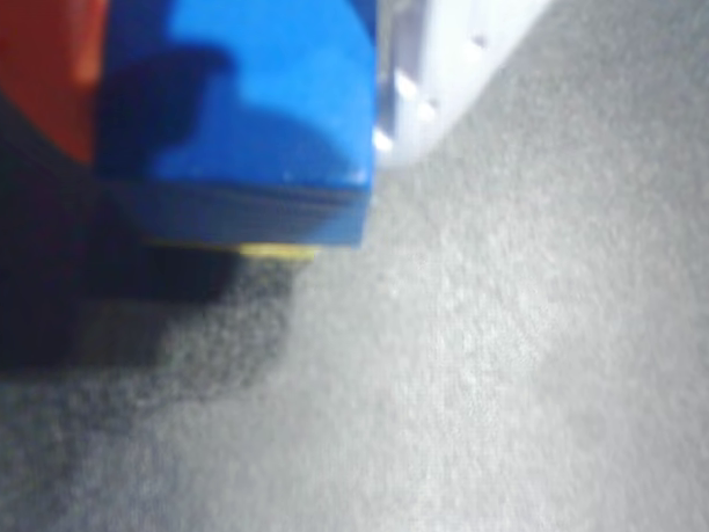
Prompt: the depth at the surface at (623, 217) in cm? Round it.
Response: About 10 centimeters

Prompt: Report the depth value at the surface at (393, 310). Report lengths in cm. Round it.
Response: About 9 centimeters

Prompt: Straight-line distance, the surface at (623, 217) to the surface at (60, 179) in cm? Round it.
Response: About 7 centimeters

